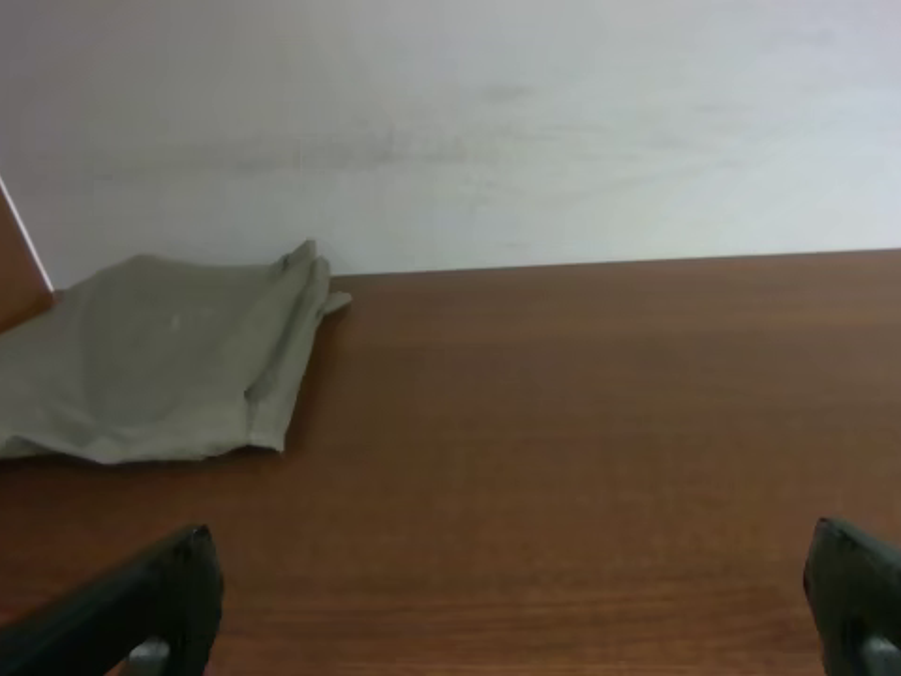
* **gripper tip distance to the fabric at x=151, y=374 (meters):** 0.439
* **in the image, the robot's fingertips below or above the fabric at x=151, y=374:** below
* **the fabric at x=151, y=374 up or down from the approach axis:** down
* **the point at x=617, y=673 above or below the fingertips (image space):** below
